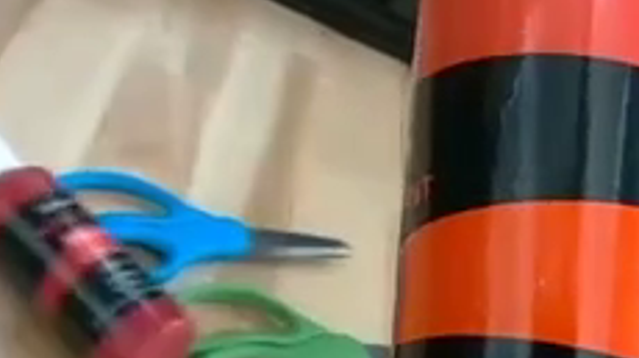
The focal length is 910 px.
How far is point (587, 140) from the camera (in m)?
0.086
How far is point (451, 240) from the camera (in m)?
0.088
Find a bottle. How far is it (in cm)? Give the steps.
Position in the image: (65, 265)
Edges: (19, 289), (94, 223)
Size in the image = √((94 − 19)² + (289 − 223)²) = 100 px
True size ≈ 3.0 cm
Distance = focal length × true size ÷ size in the image = 910 × 3.0 ÷ 100 = 27.3 cm
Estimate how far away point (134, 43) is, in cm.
41.8
